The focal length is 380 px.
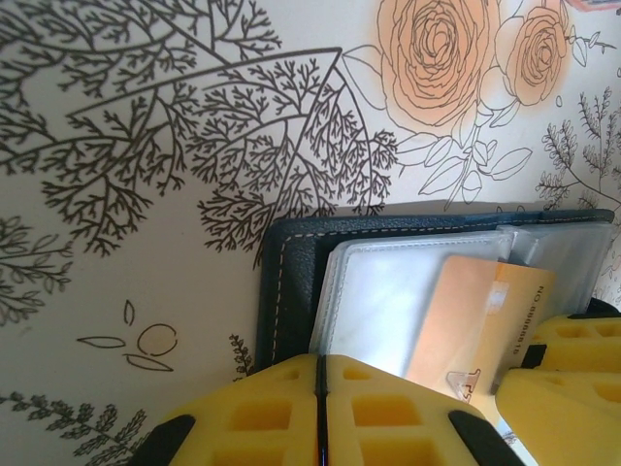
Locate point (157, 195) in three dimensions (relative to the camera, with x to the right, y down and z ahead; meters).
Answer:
(-0.027, -0.007, 0.066)

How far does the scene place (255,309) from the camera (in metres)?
0.08

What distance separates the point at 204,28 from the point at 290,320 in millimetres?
60

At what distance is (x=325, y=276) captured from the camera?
8.5 centimetres

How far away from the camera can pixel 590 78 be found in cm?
12.7

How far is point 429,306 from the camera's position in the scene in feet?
0.33

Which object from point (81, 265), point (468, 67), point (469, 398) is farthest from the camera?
point (469, 398)

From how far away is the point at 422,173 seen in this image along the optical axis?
9.8 centimetres

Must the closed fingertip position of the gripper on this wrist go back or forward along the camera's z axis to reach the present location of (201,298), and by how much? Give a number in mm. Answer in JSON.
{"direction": "back", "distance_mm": 18}

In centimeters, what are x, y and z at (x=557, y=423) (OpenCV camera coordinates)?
(7.0, 5.5, 10.7)

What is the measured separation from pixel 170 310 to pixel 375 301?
1.83 inches

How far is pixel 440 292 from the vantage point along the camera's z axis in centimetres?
10.0

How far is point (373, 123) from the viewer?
8.5cm

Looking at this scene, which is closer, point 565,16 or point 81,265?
point 81,265

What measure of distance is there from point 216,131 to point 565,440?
0.12 meters

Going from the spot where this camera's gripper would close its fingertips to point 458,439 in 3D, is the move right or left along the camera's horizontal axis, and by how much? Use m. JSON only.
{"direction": "right", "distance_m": 0.019}

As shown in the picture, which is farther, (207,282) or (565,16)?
(565,16)

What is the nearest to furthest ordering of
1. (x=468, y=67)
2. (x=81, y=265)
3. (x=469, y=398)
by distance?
1. (x=81, y=265)
2. (x=468, y=67)
3. (x=469, y=398)

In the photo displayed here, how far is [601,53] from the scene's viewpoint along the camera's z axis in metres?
0.13

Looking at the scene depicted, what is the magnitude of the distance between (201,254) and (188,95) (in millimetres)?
29

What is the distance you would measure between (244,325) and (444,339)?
2.29 inches

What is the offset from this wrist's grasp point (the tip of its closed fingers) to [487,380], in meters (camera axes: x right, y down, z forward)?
(0.055, 0.014, 0.030)

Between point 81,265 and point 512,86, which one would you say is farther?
point 512,86

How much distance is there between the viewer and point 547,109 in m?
0.12

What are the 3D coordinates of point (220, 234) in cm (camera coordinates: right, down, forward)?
(-1.8, 0.0, 7.4)

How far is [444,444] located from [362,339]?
1.57 inches

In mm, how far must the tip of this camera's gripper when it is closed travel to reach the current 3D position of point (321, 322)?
15
